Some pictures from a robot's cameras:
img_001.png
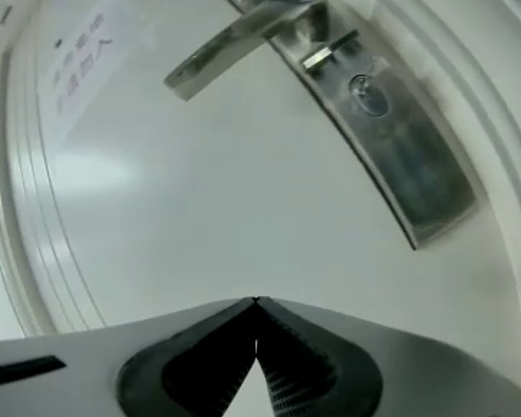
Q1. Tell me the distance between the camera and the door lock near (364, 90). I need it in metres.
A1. Approximately 0.152 m

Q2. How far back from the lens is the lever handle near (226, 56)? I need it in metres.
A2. Approximately 0.128 m

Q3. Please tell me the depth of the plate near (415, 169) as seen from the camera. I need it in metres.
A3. Approximately 0.150 m

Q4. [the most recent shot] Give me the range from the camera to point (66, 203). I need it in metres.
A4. Approximately 0.293 m

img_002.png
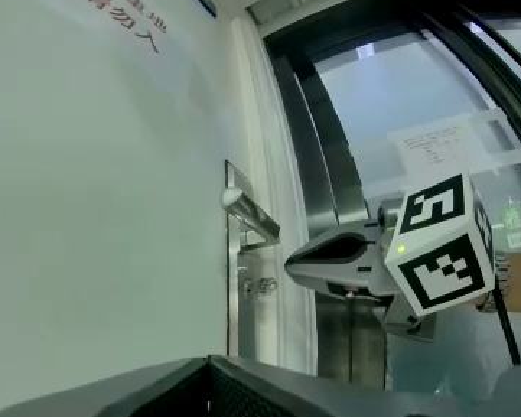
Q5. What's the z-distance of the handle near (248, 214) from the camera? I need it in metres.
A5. Approximately 0.224 m

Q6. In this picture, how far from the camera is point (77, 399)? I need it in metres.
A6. Approximately 0.037 m

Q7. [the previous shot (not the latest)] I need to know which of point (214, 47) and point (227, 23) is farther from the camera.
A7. Point (227, 23)

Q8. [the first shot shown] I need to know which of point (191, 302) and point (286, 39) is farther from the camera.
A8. Point (191, 302)

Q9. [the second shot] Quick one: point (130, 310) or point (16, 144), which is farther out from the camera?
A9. Point (130, 310)

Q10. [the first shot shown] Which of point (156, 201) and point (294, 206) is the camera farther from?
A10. Point (156, 201)

